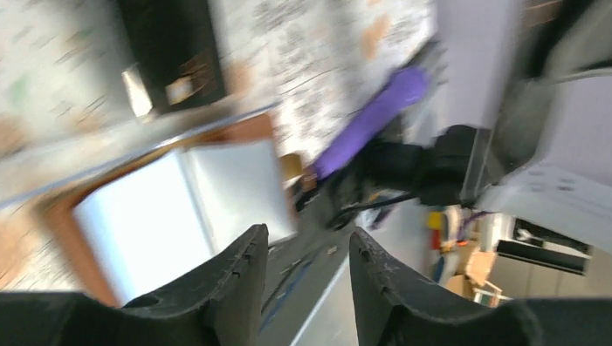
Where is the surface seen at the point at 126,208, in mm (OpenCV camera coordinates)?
(-108, 22, 225)

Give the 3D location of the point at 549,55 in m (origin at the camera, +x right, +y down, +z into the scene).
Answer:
(0.078, -0.038, 0.119)

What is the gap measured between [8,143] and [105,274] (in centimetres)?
8.7

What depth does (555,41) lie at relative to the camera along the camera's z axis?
0.388 feet

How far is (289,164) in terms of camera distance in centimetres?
29.7

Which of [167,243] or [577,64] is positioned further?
[167,243]

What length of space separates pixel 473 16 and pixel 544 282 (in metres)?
5.067

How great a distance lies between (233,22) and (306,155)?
5.74 inches

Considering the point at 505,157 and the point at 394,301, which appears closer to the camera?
the point at 394,301

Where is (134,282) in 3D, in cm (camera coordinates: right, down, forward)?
(-10.9, 7.0, 23.6)

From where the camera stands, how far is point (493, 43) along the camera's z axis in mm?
620

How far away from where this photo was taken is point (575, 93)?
0.591 metres

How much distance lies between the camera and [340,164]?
16.30 inches

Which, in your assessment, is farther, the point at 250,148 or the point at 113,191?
the point at 250,148

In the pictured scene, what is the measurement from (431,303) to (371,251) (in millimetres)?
39

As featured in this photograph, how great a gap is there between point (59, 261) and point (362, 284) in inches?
6.97

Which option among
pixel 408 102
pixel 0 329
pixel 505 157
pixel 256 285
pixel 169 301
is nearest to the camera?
pixel 0 329

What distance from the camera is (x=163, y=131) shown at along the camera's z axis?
0.790 feet

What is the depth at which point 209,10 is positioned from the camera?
0.744 feet

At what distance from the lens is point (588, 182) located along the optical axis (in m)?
0.374

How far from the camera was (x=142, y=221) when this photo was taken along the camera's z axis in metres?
0.236

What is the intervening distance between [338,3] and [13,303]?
1.311ft

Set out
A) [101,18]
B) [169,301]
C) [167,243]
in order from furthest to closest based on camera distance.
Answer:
[167,243] > [101,18] > [169,301]
